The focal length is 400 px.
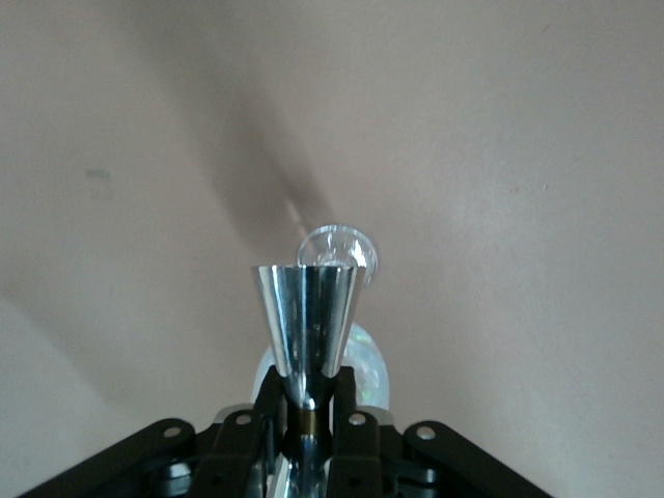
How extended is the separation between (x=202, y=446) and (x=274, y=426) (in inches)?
0.99

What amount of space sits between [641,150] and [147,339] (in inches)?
18.34

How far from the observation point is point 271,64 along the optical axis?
0.28 m

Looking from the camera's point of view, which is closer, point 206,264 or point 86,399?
point 206,264

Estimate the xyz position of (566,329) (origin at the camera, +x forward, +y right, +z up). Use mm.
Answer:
(372, 216, -71)

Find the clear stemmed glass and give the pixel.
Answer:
(337, 252)

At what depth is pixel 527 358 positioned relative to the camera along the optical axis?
39.3 centimetres

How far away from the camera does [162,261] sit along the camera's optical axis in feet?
1.21

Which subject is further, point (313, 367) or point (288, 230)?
point (288, 230)

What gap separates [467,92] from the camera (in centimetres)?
27.9

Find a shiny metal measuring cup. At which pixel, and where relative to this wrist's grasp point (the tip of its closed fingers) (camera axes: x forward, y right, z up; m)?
[308, 316], offset (-0.034, 0.002, 0.042)

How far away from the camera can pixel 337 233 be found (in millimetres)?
339

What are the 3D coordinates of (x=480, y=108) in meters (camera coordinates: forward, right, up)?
(0.283, 0.103, 0.103)

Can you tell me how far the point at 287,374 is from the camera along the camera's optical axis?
138mm

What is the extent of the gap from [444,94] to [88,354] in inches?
17.18

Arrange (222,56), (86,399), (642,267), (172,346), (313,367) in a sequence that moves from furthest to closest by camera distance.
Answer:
1. (86,399)
2. (172,346)
3. (642,267)
4. (222,56)
5. (313,367)

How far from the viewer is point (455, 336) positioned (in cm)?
38.6

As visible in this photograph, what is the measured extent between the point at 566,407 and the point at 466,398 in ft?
0.35

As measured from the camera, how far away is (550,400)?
42.0 centimetres
